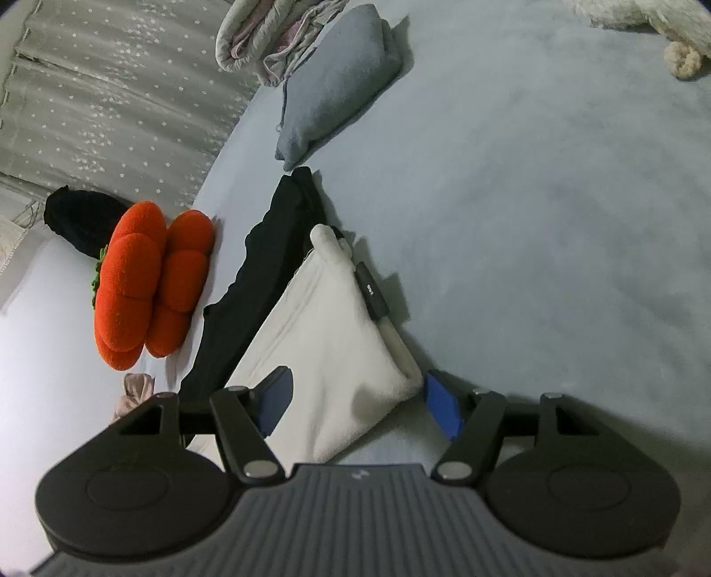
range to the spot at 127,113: 1695 millimeters
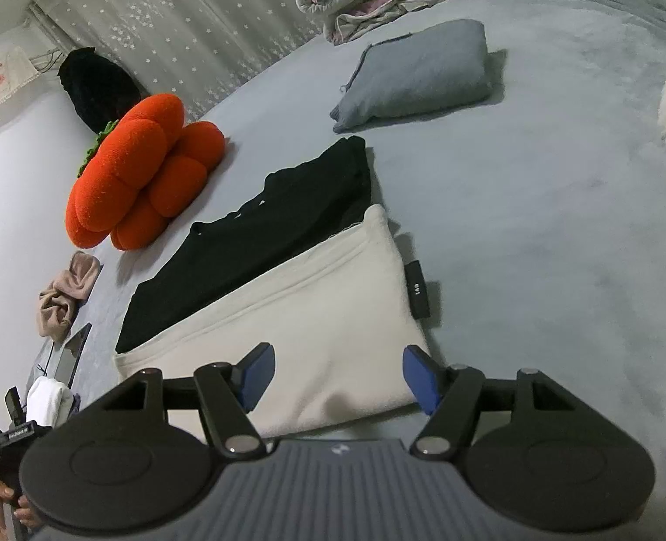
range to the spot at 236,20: 1714 millimeters
